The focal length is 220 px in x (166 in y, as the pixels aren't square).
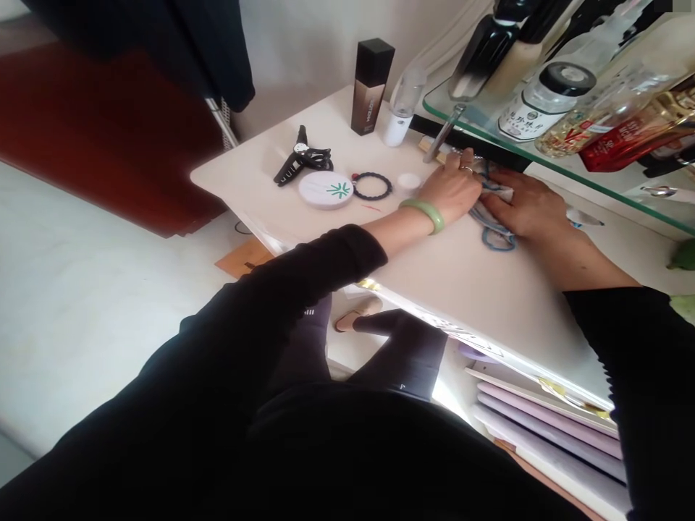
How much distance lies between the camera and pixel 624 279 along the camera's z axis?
0.790 feet

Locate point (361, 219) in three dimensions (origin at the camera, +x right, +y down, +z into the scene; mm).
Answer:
(21, -76, 320)

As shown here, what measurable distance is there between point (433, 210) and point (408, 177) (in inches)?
3.99

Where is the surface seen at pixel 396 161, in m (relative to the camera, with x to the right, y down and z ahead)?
(0.081, -0.212, 0.362)

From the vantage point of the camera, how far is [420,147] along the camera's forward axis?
36.8cm

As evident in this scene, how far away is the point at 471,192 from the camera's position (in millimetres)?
283

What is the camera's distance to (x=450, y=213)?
0.279m

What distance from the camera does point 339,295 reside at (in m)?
0.992

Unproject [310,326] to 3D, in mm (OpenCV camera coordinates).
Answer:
(-80, 193, 494)

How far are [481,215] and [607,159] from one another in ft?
0.456

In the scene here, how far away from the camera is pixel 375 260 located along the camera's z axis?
252mm

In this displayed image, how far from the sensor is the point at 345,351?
850 mm

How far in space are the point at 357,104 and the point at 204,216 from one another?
2.817 feet

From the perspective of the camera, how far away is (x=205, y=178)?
324mm

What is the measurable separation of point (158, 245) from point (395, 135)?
1.094 m

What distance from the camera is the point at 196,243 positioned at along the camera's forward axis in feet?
3.326
